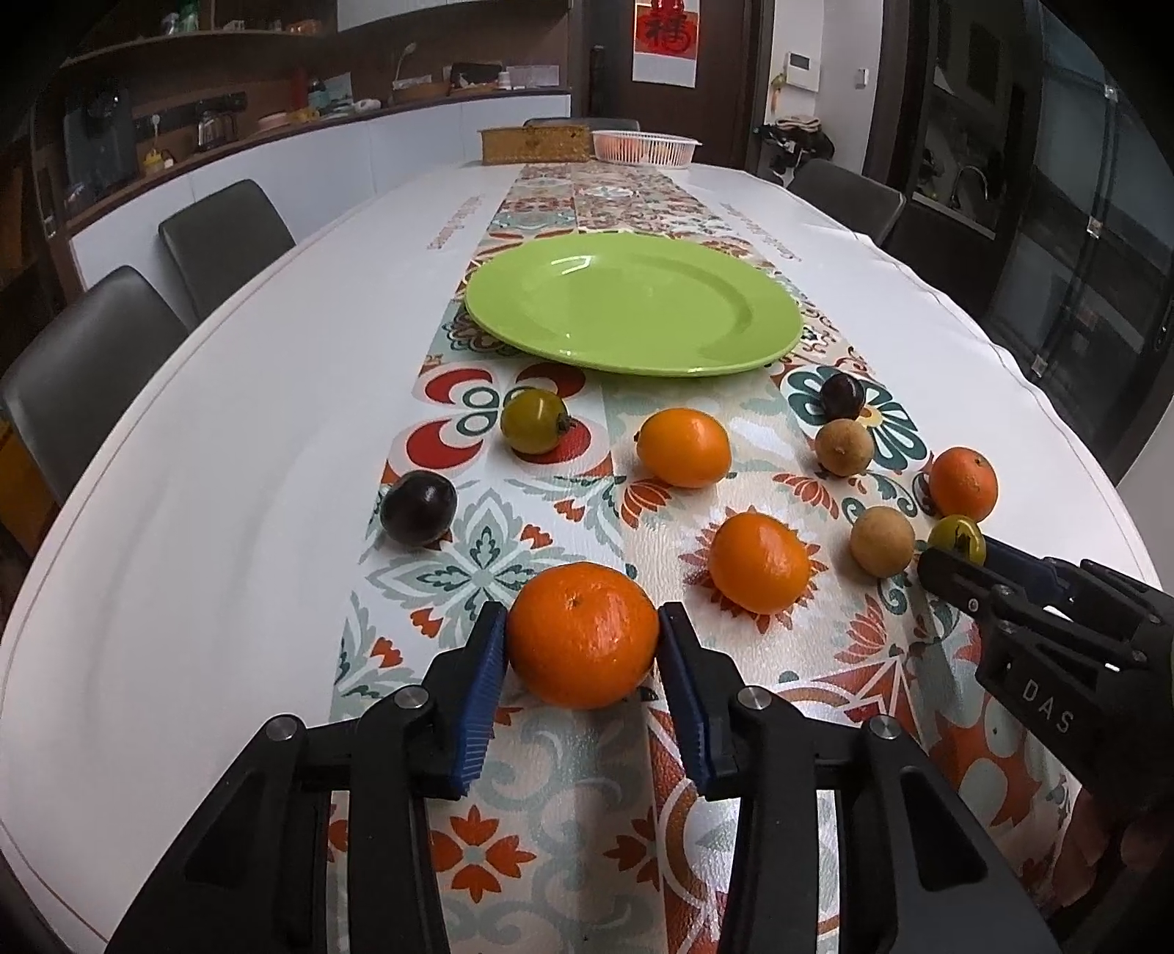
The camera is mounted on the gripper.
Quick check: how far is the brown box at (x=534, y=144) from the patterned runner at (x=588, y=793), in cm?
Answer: Approx. 116.6 cm
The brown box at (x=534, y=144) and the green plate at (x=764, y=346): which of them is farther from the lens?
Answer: The brown box
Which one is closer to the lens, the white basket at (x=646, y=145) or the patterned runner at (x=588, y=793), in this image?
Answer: The patterned runner
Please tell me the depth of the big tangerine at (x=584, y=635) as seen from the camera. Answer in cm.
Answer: Approx. 10.2 cm
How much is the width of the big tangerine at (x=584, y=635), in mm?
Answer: Approx. 37 mm
